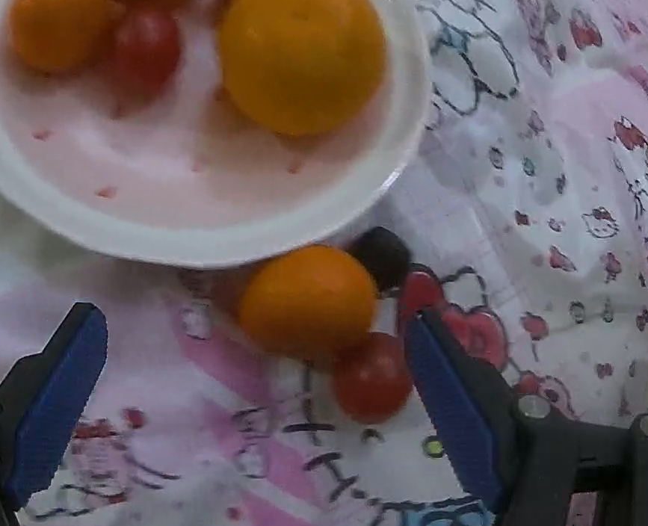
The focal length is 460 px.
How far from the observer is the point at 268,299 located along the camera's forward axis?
0.14 m

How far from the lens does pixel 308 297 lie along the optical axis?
5.46 inches

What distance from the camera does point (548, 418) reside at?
77mm

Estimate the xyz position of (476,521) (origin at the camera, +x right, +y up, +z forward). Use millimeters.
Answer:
(64, -105, 159)

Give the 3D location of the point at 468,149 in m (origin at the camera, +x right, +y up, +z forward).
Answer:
(0.068, 0.050, 0.201)

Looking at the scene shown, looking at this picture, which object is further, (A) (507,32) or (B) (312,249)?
(A) (507,32)

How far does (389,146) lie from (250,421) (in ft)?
0.37

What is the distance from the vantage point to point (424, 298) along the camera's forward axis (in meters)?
0.18

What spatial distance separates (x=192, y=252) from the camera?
0.447 ft

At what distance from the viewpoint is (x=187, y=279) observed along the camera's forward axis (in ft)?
0.52

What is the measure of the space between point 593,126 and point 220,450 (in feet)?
0.81

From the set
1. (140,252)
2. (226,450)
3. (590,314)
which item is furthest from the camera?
(590,314)

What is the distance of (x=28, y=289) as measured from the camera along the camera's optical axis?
0.14m

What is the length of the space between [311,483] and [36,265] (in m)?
0.13

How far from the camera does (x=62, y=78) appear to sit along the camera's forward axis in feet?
0.50

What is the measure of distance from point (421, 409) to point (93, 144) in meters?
0.16

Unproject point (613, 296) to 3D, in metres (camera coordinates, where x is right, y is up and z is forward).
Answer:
(0.143, -0.022, 0.194)

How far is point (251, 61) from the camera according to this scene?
0.463 feet

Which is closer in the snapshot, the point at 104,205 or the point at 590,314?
the point at 104,205

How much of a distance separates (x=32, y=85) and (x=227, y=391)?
0.14 meters

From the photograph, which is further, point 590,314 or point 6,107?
point 590,314

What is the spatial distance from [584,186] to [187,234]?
0.19 meters

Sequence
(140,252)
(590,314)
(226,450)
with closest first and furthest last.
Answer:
1. (140,252)
2. (226,450)
3. (590,314)
